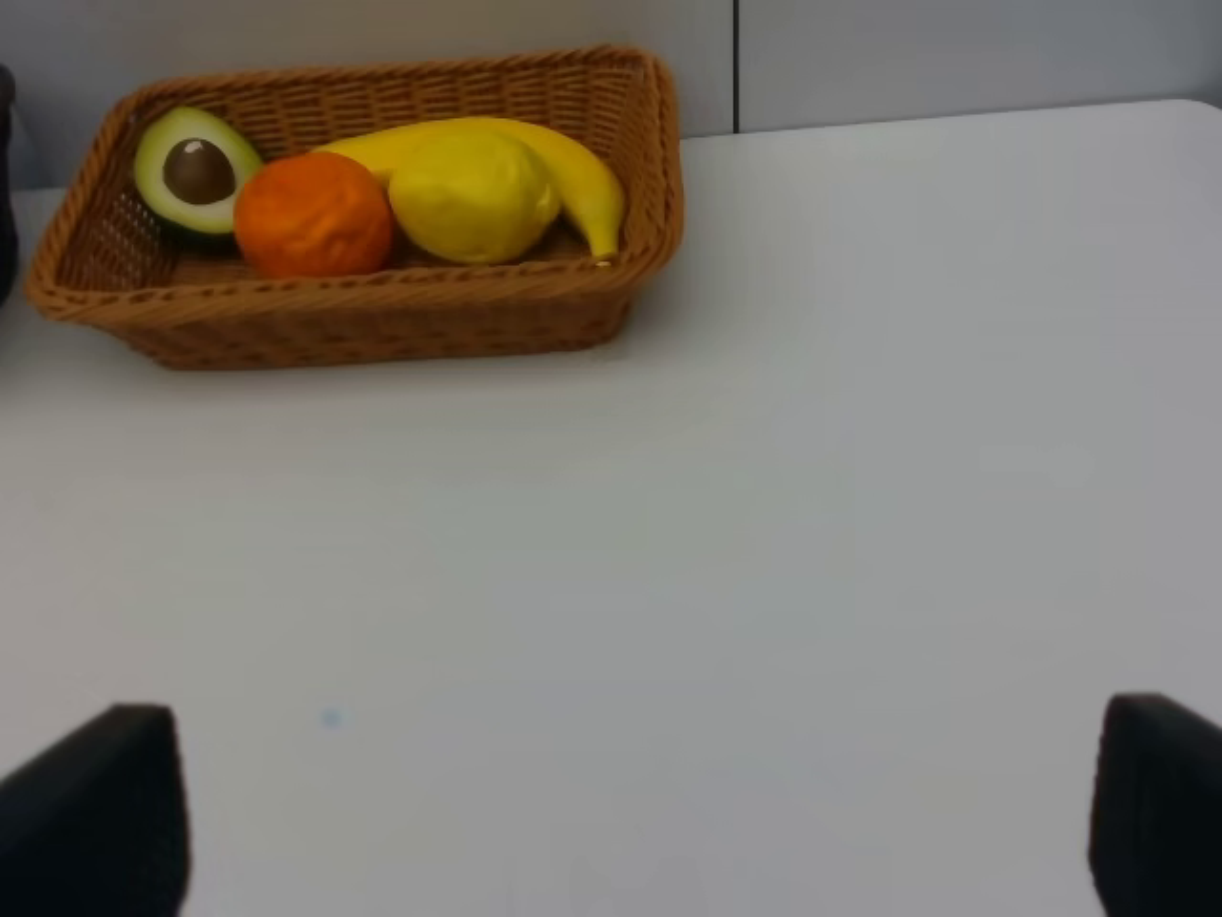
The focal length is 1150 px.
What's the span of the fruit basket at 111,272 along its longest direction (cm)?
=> 29.6cm
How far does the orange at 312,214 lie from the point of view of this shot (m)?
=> 0.538m
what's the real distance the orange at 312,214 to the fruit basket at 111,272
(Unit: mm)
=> 109mm
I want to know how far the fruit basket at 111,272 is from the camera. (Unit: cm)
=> 56.4cm
